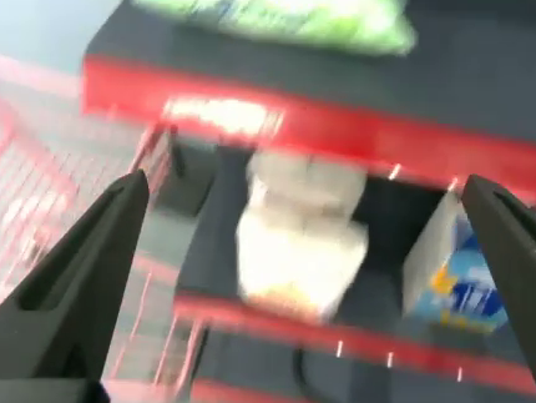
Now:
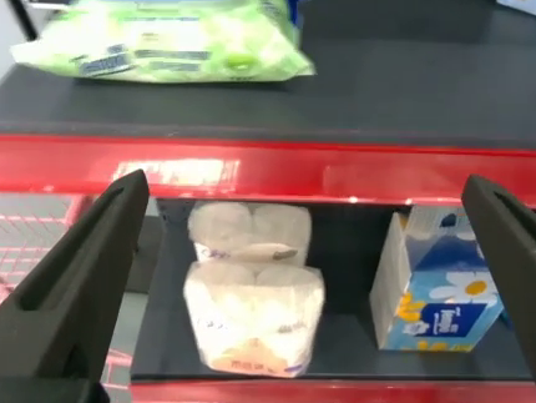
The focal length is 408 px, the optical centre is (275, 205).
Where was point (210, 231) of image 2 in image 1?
[267, 177]
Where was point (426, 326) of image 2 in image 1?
[455, 301]
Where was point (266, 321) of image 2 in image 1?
[305, 269]
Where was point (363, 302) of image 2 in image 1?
[399, 267]
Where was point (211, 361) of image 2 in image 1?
[248, 295]
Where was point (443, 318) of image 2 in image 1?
[472, 297]
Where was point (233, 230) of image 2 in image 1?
[289, 179]
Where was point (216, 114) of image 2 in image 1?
[307, 77]
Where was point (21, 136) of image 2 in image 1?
[131, 72]
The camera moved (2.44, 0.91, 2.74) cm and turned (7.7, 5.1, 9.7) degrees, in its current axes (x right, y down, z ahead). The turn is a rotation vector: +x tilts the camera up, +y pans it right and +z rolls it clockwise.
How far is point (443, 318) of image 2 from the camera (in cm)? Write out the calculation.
Match in image 1: (472, 297)
Lens distortion: small
With the camera's turn undone = (472, 297) rotated by (-7.7, -5.1, -9.7) degrees = (452, 320)
Disparity in x = 452 − 443 = 9 px, too small to triangulate
Depth by eye ≈ 52.0 cm
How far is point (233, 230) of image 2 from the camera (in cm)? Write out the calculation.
Match in image 1: (289, 179)
Lens distortion: small
With the camera's turn undone = (289, 179) rotated by (-7.7, -5.1, -9.7) degrees = (253, 235)
Disparity in x = 253 − 233 = 20 px
Pixels from centre = 253 − 275 = -22 px
Depth = (focal length × move right − pixels from centre × move ahead) ÷ disparity = (408 × 2.44 − (-22) × 2.74) ÷ 20 = (995.52 − (-60.28)) ÷ 20 = 1055.8 ÷ 20 = 52.8 cm
